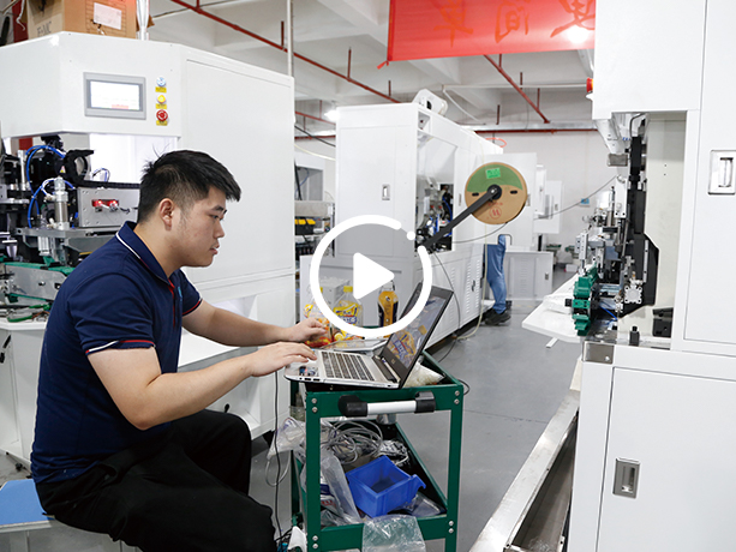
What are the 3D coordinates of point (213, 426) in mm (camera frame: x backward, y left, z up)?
(-1690, 491, -478)

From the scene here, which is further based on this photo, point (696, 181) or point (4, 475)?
point (4, 475)

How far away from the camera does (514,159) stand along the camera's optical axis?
5.42 metres

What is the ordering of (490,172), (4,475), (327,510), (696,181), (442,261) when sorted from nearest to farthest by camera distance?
1. (696,181)
2. (327,510)
3. (4,475)
4. (490,172)
5. (442,261)

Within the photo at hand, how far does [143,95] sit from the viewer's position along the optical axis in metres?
2.17

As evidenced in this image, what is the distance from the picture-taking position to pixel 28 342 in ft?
7.46

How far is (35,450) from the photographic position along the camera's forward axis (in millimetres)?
1333

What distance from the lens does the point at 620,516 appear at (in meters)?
1.46

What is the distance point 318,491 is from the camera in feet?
4.67

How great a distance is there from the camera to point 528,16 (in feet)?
10.9

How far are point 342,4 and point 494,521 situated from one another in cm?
416

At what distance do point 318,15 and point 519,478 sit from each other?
15.7 ft

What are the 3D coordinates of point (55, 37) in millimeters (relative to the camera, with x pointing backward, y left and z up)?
(-2084, 1220, 931)

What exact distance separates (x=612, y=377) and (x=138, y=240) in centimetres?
130

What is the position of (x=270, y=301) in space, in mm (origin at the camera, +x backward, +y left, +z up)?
(-2718, 496, -132)

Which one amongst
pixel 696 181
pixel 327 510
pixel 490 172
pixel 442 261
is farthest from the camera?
pixel 442 261

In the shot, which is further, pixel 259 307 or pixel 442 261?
pixel 442 261

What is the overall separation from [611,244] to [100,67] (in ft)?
7.21

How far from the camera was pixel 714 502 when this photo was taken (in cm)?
138

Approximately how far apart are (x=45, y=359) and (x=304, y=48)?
246 inches

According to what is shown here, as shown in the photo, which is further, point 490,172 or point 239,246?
point 490,172

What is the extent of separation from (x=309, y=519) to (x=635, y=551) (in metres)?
0.90

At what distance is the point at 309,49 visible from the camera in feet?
22.3
